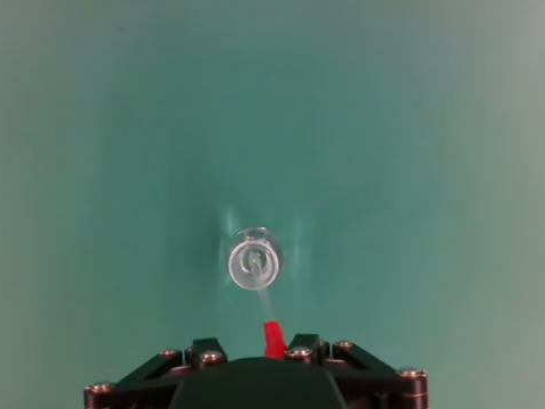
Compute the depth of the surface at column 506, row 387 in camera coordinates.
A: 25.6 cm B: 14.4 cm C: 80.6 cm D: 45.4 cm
D
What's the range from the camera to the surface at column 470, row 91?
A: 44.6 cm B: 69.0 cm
A
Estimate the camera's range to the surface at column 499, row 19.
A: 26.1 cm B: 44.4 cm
B
